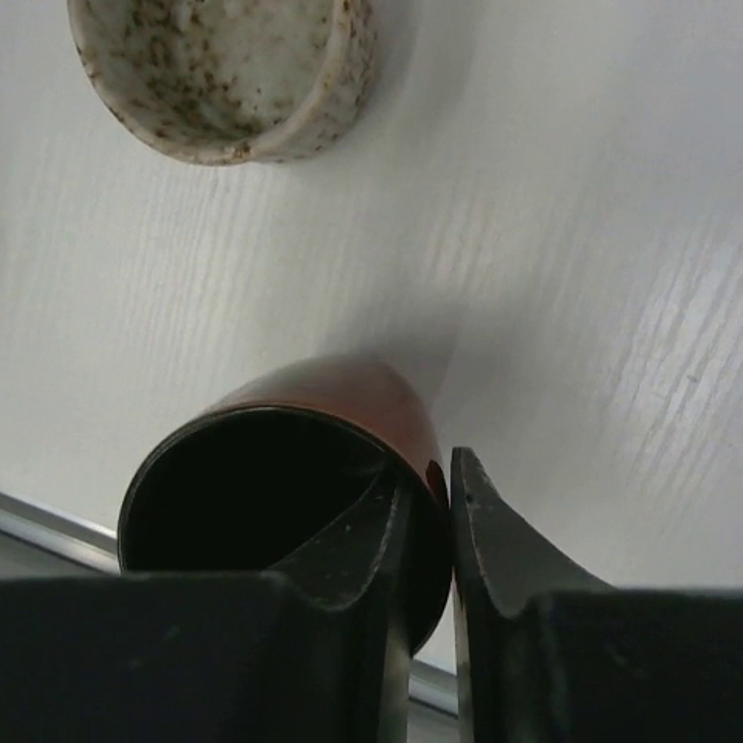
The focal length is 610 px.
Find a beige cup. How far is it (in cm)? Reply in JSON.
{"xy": [214, 81], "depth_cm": 18.0}
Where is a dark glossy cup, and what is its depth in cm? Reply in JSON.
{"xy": [249, 480], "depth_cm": 16.4}
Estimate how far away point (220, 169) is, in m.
0.192
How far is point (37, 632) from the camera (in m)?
0.032
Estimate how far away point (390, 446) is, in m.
0.116
